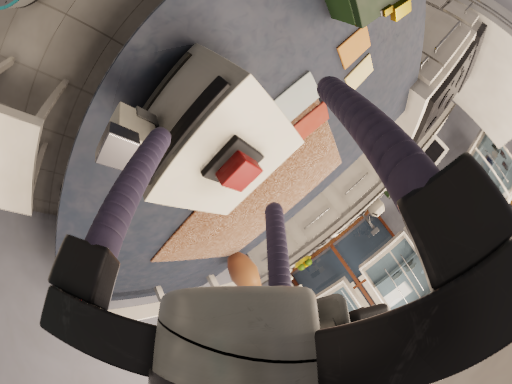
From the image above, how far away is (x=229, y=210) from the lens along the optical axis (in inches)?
12.81

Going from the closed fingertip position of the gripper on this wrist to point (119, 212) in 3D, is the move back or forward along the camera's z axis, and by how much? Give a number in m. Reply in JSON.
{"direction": "back", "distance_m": 0.068}

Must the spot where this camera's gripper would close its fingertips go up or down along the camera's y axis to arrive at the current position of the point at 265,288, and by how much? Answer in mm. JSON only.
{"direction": "down", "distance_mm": 54}

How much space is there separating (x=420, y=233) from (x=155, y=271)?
3.350ft

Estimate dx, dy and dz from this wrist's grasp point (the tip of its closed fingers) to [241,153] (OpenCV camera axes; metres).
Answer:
(-0.013, -0.009, 0.067)

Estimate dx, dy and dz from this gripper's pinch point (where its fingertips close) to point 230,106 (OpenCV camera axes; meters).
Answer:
(-0.022, -0.048, 0.033)

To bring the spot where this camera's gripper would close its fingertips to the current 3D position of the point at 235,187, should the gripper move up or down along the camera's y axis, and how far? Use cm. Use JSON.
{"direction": "down", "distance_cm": 2.7}

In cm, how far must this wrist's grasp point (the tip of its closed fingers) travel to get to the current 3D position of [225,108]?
6.2

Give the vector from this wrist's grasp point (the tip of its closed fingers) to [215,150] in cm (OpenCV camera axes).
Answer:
(-4.2, -1.3, 6.8)

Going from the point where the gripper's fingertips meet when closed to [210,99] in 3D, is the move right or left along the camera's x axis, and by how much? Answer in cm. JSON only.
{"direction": "left", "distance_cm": 4.0}

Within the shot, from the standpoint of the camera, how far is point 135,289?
0.865 metres

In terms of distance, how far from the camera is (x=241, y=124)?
0.641 feet

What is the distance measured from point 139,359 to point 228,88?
19.3 cm

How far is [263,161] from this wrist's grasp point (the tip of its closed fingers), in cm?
13.2

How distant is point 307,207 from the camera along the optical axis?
2.178 m

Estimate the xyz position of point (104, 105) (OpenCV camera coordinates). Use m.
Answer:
(-0.252, -0.144, 0.230)

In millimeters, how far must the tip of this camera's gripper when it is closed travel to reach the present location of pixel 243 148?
77

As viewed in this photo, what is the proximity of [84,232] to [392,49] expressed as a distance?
1176mm

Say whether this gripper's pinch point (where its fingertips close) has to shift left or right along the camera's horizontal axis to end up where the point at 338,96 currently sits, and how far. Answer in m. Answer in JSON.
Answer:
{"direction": "right", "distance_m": 0.039}

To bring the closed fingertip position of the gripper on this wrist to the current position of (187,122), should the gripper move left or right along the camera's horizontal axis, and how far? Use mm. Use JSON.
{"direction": "left", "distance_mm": 65}
